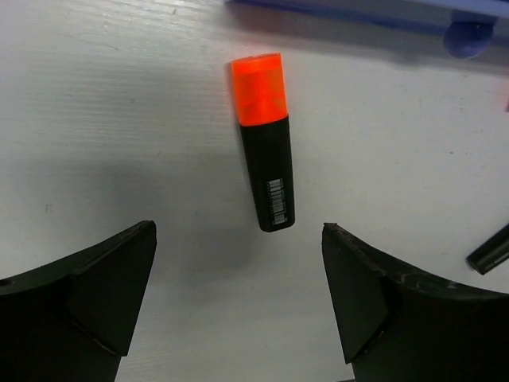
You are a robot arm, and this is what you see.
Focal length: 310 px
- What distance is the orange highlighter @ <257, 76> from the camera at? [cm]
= 15.5
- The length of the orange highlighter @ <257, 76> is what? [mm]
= 103
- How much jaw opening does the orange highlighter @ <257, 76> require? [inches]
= 1.0
